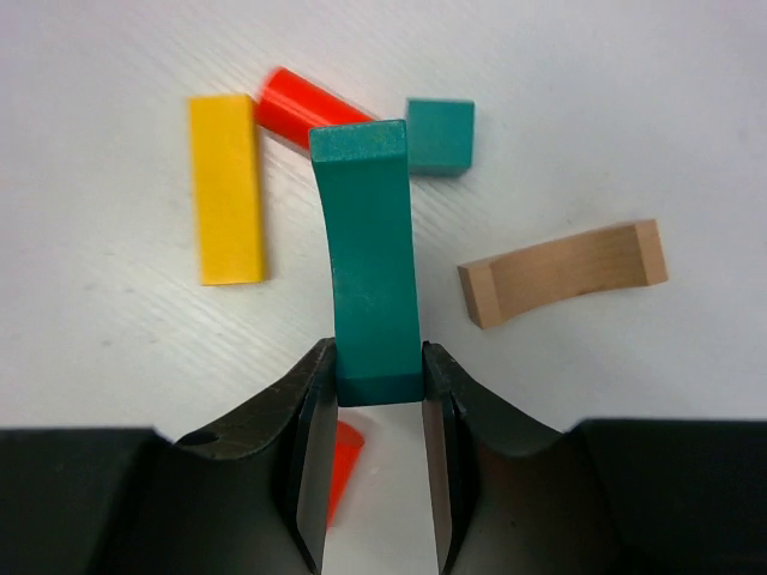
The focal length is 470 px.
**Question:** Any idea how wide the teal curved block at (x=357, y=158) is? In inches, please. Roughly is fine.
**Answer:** about 1 inch

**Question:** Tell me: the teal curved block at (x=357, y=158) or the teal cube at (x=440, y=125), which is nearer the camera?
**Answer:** the teal curved block

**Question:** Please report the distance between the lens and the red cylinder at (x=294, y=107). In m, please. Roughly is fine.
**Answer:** about 0.18 meters

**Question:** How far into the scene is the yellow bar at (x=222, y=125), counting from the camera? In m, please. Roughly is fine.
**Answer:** about 0.18 meters

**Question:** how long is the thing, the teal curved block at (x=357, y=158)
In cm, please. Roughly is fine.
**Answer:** about 8 centimeters

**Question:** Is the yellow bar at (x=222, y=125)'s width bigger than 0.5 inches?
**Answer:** yep

